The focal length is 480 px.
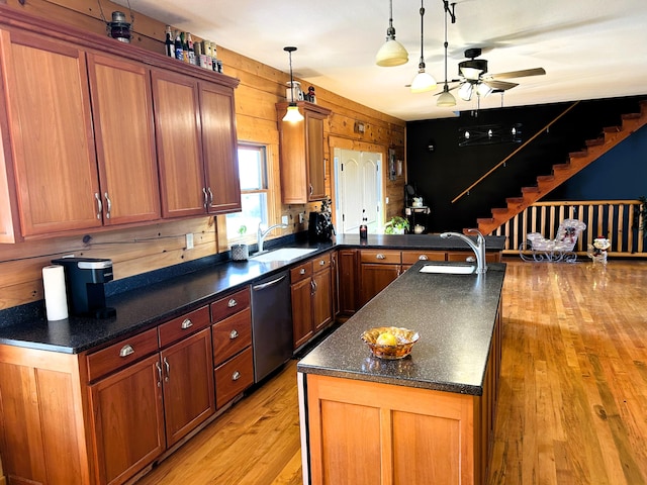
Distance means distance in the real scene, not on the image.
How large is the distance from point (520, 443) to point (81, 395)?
233 centimetres

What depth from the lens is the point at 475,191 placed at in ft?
30.7

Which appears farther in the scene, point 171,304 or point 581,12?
point 581,12

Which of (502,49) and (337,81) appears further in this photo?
(337,81)

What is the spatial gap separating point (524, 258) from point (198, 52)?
683cm

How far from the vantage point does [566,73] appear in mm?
5586

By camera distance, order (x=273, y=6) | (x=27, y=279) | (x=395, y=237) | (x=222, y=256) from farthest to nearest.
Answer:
(x=395, y=237), (x=222, y=256), (x=273, y=6), (x=27, y=279)

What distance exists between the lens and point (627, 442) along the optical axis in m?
2.72

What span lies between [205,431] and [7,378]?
1171mm

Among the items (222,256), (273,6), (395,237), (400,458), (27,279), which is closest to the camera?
(400,458)

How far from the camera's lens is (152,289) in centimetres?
305

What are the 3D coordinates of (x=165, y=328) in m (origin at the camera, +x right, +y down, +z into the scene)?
(-0.83, 0.45, 2.52)

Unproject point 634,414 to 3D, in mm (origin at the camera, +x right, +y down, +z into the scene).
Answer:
(1962, 1088, 3020)

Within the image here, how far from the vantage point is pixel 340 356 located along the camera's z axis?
6.18ft

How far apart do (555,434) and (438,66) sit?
145 inches

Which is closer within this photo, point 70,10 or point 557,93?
point 70,10

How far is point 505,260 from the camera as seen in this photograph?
8391 mm

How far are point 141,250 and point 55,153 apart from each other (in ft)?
3.40

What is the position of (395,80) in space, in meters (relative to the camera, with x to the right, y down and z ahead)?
(0.84, -1.89, 5.57)

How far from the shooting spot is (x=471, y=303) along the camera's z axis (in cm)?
259

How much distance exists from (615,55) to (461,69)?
1.84 meters

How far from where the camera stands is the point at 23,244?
7.88 feet

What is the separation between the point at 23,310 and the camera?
7.87ft
